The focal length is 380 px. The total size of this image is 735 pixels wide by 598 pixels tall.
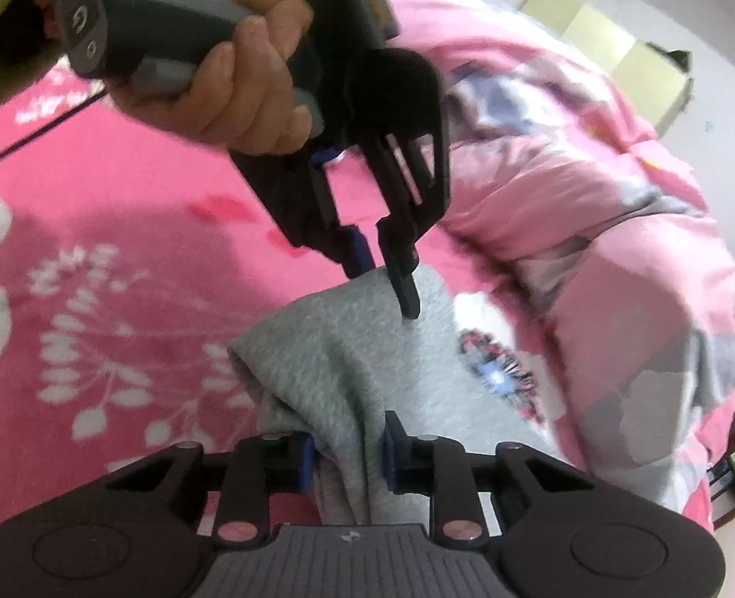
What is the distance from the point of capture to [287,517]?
6.42 inches

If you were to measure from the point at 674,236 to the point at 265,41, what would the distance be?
0.42 m

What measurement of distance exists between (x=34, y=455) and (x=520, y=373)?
438 millimetres

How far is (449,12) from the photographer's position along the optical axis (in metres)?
0.50

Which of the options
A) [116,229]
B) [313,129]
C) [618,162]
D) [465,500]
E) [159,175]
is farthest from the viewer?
[618,162]

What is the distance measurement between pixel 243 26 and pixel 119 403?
0.592 ft

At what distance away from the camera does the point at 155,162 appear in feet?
1.11

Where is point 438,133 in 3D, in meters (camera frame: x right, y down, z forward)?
(0.033, -0.077, 0.166)

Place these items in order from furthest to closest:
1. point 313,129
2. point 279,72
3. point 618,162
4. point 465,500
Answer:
1. point 618,162
2. point 313,129
3. point 279,72
4. point 465,500

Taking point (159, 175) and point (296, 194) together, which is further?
point (159, 175)

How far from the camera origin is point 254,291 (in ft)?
0.92

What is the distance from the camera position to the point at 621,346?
32.5 centimetres

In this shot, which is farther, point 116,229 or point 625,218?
point 625,218

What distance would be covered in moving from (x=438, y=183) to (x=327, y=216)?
0.06 metres

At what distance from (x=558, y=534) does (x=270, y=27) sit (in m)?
0.18

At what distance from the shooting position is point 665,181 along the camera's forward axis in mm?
642

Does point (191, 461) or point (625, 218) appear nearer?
point (191, 461)

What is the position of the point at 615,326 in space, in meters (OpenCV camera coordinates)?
(0.255, 0.024, 0.338)

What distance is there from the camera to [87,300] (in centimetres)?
19.0

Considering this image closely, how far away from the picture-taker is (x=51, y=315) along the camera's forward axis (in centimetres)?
16.7

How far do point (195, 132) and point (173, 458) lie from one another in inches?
4.51

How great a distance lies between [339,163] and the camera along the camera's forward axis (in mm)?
600

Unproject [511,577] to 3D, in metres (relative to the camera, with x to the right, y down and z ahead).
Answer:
(0.022, 0.040, 0.043)
